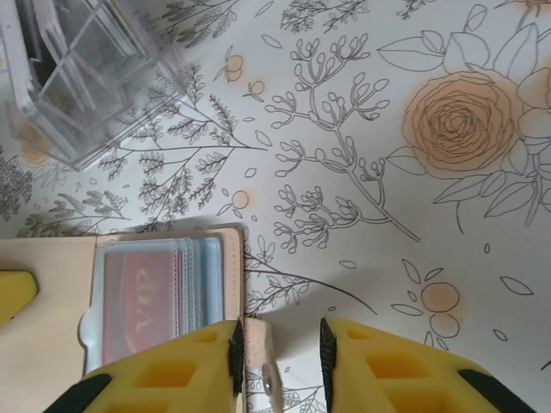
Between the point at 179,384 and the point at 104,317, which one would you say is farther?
the point at 104,317

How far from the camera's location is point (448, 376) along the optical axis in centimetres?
6.0

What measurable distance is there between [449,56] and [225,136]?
0.338 ft

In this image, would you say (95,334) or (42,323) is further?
(42,323)

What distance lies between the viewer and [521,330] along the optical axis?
112mm

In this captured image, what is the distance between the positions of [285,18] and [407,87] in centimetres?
6.9

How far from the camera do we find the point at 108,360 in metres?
0.168

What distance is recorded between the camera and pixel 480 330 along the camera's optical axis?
0.117m

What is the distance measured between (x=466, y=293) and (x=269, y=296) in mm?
78

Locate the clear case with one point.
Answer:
[87,77]

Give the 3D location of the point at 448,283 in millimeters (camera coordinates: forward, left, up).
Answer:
(122, -63, -28)

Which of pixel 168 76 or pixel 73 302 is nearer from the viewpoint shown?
pixel 168 76

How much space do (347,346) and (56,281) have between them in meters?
0.195

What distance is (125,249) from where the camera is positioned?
0.168 meters

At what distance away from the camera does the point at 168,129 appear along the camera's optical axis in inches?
7.27

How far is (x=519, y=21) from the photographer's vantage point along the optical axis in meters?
0.119

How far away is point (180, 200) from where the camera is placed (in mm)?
177

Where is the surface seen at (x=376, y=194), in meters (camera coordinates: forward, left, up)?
(0.135, -0.040, 0.005)
